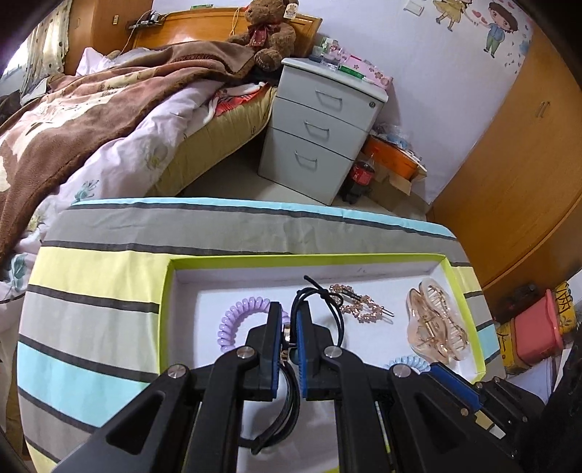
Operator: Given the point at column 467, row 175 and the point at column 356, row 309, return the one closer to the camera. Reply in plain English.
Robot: The point at column 356, row 309 sits closer.
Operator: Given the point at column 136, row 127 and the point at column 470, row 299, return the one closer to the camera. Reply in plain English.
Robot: The point at column 470, row 299 sits closer.
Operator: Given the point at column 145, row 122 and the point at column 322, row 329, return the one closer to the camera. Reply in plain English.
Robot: The point at column 322, row 329 sits closer.
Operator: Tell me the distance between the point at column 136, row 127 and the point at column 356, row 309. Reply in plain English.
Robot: About 53.2 cm apart.
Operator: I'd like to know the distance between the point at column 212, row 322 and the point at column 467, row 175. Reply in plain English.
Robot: Roughly 131.8 cm in a straight line.
